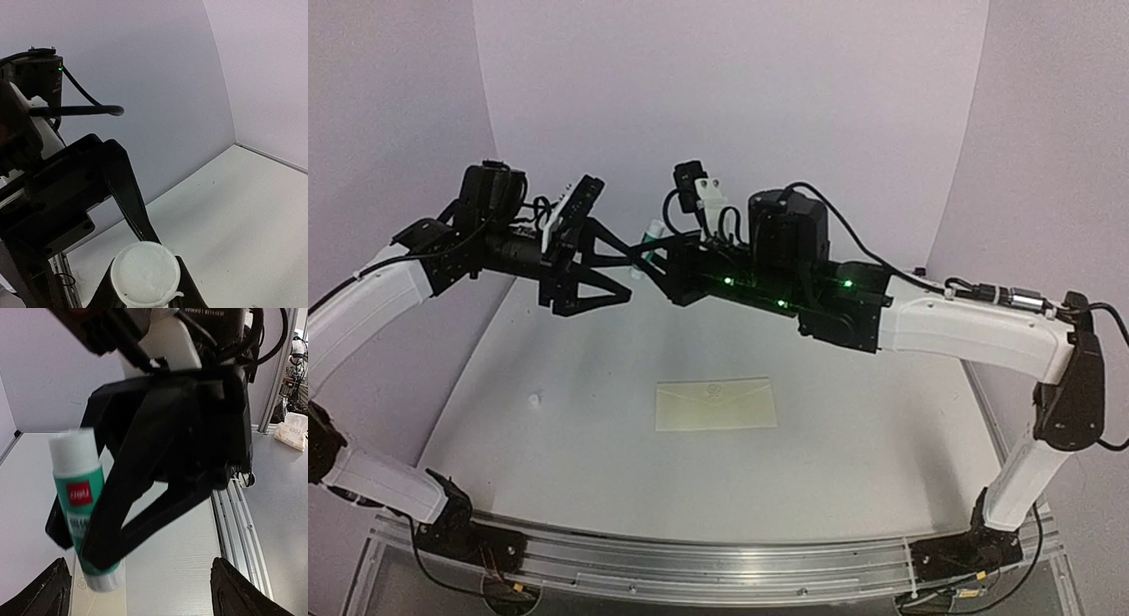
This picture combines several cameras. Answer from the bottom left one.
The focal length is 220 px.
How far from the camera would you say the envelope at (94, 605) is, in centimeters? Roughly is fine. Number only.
36

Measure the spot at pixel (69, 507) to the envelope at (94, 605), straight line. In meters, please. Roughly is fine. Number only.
0.40

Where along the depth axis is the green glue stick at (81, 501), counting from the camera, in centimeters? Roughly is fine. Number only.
7

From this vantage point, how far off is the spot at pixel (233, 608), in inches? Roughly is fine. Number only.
3

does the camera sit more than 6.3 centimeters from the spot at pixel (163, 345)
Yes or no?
yes

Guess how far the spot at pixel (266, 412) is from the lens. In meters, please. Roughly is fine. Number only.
0.80

